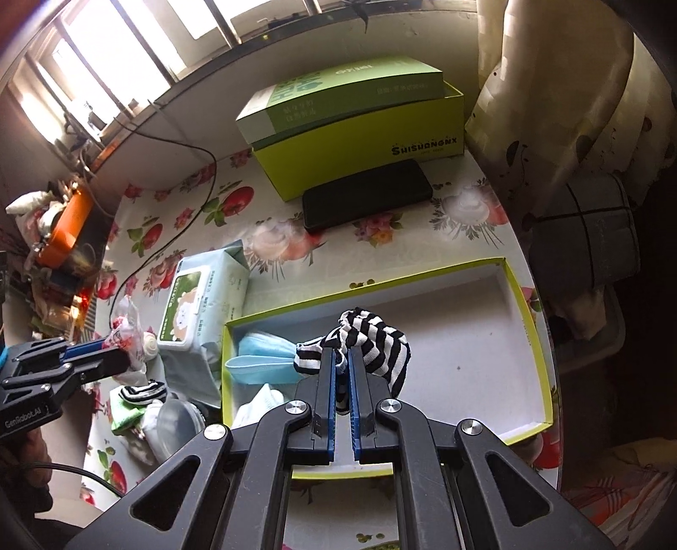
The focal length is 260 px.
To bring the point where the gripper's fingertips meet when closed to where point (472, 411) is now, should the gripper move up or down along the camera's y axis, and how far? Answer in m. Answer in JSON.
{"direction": "down", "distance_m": 0.067}

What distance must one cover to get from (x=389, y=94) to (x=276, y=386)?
1.078 ft

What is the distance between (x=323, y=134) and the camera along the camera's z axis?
0.884ft

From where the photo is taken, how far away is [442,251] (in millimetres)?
255

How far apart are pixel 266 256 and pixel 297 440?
11.01 inches

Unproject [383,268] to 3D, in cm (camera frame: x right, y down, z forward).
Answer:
(4.8, -1.9, 26.6)

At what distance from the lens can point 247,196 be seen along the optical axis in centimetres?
39.7

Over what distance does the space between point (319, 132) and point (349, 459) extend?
1.121 ft

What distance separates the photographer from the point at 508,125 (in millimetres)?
230

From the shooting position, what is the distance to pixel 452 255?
249mm

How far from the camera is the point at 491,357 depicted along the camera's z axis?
193 millimetres

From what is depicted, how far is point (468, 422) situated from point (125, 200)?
0.732 metres

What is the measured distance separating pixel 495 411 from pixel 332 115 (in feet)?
1.110

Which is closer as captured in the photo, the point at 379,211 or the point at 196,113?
the point at 379,211

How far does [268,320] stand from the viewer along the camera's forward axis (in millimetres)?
250

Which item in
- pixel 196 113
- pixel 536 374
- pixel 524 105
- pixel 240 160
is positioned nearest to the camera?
pixel 536 374

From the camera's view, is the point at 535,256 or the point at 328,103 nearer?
the point at 328,103

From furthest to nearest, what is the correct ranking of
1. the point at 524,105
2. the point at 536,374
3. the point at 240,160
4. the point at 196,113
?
the point at 240,160
the point at 196,113
the point at 524,105
the point at 536,374

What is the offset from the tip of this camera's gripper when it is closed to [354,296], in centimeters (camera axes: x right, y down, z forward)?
(1.4, -2.9, 10.2)

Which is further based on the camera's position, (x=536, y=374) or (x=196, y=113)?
(x=196, y=113)

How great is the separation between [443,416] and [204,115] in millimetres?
583

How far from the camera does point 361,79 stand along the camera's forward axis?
0.215 metres

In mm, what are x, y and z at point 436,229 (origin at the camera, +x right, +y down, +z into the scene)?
(109, -64, 268)

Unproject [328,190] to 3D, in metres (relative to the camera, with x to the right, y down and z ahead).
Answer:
(-0.012, -0.129, 0.329)

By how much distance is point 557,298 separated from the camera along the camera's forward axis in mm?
393

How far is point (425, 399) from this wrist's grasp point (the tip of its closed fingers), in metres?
0.115

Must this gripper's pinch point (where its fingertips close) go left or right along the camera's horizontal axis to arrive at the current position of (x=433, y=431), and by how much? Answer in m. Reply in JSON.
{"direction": "right", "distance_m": 0.029}
